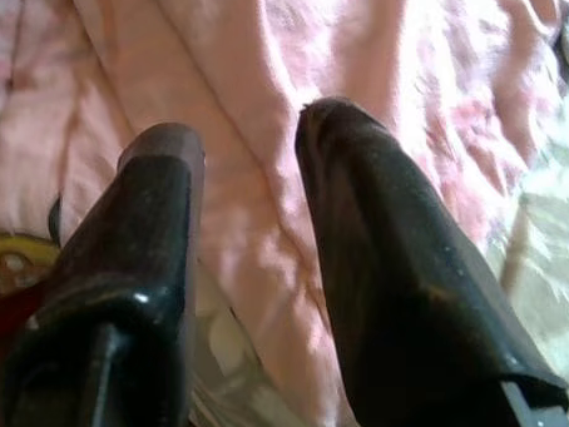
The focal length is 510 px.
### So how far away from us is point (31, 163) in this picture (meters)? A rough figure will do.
0.28 meters

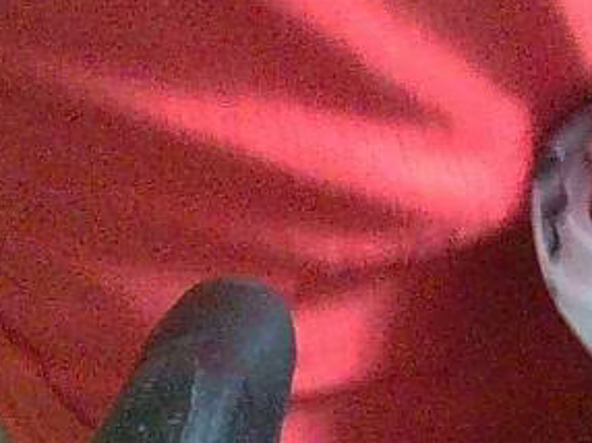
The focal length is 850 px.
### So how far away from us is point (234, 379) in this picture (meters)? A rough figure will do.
0.08 meters

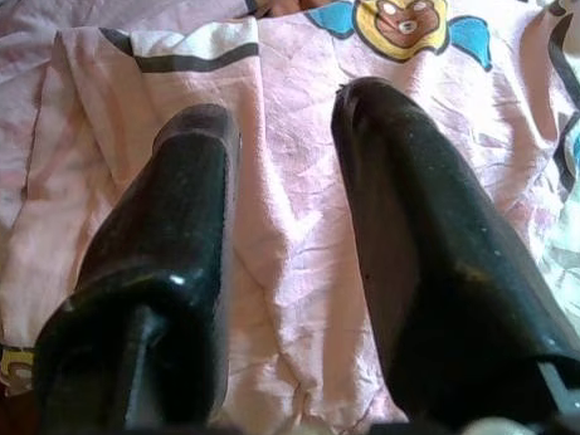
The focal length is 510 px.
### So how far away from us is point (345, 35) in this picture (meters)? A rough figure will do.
0.33 meters

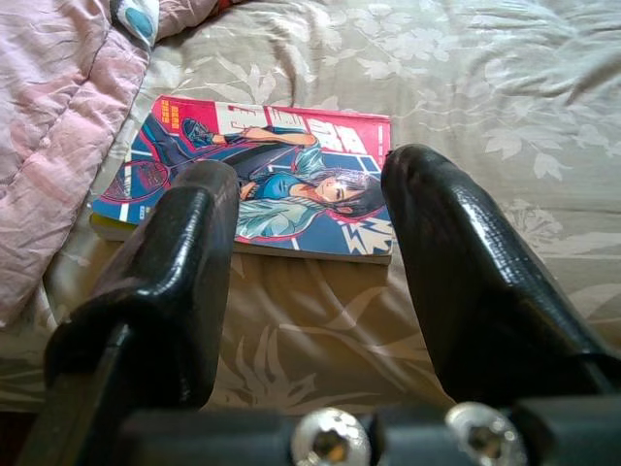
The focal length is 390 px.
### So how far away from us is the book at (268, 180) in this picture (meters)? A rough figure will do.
0.30 meters

